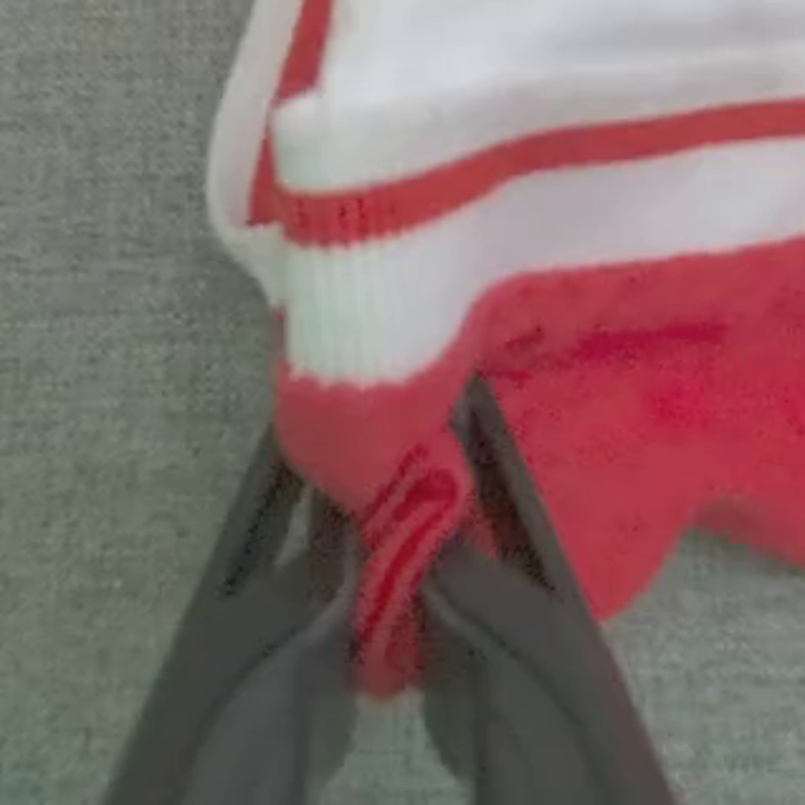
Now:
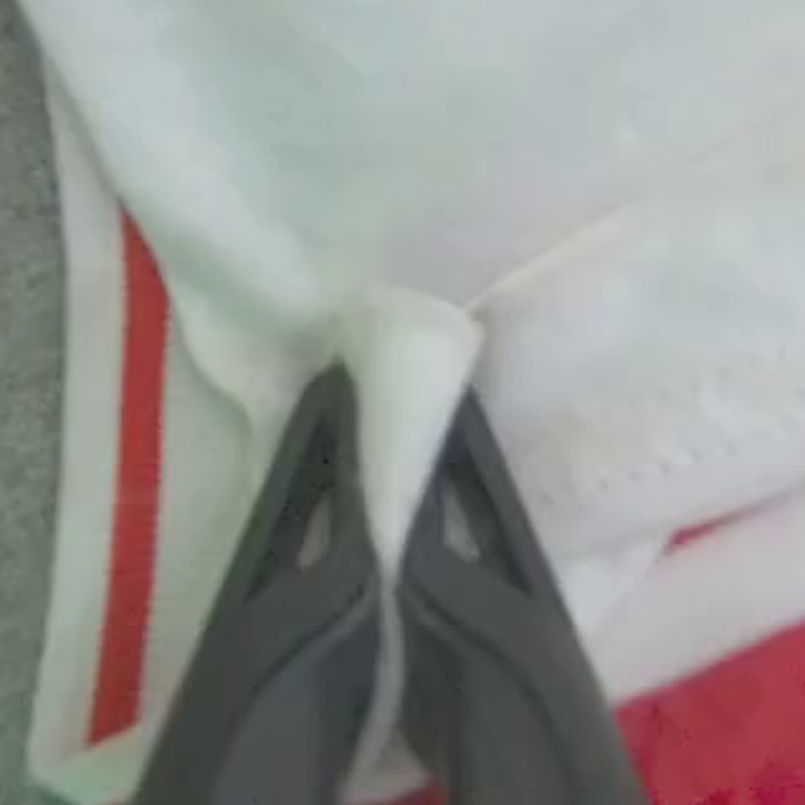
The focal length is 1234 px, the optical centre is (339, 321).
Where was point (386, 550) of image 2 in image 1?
moved
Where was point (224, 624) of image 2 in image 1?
on the gripper
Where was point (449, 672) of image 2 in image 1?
on the gripper
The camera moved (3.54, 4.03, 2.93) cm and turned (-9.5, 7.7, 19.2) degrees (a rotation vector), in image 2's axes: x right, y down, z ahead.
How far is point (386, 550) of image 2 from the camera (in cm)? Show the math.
Same point in image 1: it moved, so can't triangulate
Estimated depth ≈ 8.2 cm
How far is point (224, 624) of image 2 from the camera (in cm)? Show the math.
Same point in image 1: it moves with the camera, so can't triangulate
Estimated depth ≈ 7.8 cm
